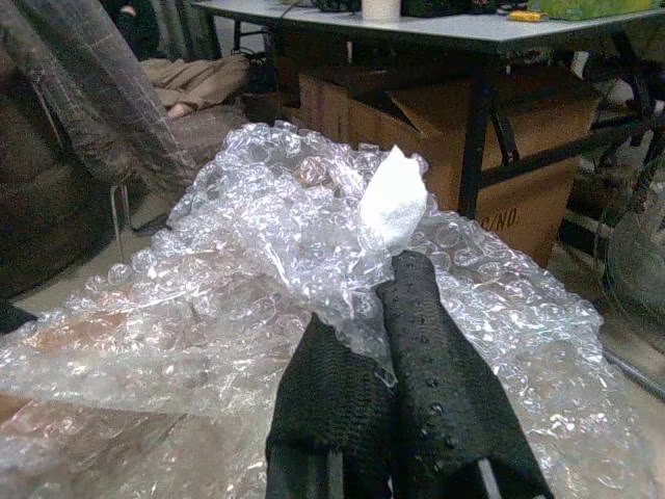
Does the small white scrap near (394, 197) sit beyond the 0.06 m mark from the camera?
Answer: Yep.
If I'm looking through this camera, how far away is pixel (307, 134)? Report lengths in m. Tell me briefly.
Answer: Relative to the camera, pixel (307, 134) sits at a depth of 0.101 m.
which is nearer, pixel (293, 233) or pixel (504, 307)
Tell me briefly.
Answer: Out of pixel (293, 233) and pixel (504, 307), closest to the camera is pixel (293, 233).
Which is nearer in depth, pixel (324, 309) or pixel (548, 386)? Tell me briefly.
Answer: Weighing pixel (324, 309) against pixel (548, 386) for camera distance, the nearer is pixel (324, 309).
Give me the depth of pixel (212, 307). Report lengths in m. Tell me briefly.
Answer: Measured from the camera, pixel (212, 307) is 0.105 m away.
